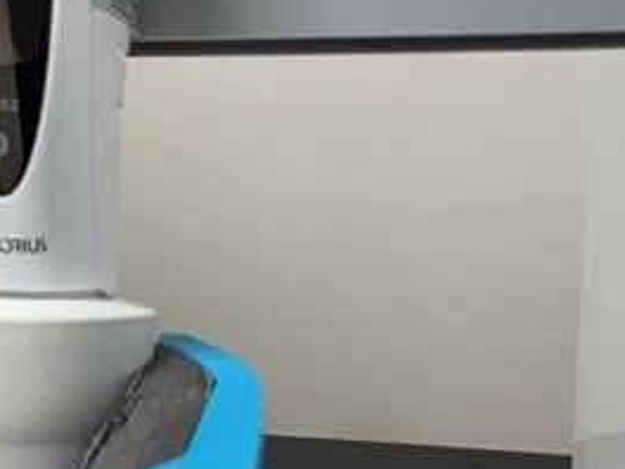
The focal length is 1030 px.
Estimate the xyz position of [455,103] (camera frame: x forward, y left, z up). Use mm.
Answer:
(772, -107, 99)

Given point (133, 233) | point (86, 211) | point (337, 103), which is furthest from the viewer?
point (133, 233)

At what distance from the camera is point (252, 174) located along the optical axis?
84.4 centimetres

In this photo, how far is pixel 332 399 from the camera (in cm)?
86.9

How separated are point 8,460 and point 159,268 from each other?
786 mm

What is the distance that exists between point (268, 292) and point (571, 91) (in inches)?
11.74

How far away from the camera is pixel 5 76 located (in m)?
0.122

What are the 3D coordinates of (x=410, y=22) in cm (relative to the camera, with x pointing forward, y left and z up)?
(17.8, -1.7, 3.6)

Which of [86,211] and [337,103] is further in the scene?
[337,103]

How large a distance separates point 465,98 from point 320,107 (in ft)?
0.377

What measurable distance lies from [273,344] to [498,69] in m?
0.300

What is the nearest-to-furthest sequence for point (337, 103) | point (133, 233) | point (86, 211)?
point (86, 211), point (337, 103), point (133, 233)

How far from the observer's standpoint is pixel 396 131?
793 millimetres

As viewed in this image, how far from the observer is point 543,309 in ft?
2.569

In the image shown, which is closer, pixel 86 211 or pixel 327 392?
pixel 86 211

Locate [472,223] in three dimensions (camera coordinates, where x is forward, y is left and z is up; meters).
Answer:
(0.789, -0.123, 0.008)

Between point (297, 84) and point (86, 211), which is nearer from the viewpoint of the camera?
point (86, 211)

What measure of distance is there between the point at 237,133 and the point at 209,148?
0.029 metres

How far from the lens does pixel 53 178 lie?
0.123 metres

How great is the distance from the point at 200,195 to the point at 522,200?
26.9cm

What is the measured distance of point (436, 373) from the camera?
2.708 feet

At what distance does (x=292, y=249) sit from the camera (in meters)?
0.849

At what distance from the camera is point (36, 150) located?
12.2 centimetres
